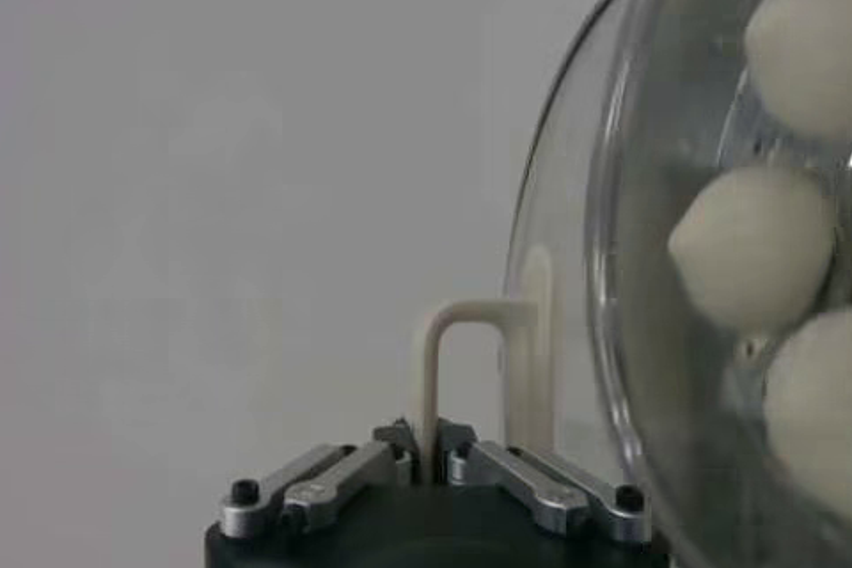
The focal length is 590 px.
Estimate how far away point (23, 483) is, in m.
0.502
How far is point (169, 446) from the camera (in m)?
0.506
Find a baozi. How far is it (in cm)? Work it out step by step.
Location: (751, 244)
Endpoints: (705, 317), (806, 177)
Span in pixels = sqrt((806 - 705)^2 + (317 - 177)^2) = 173 px
Real span ≈ 7.2 cm
Distance = focal length * real span / span in pixels = 590 * 7.2 / 173 = 24.6 cm
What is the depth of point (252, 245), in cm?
51.6
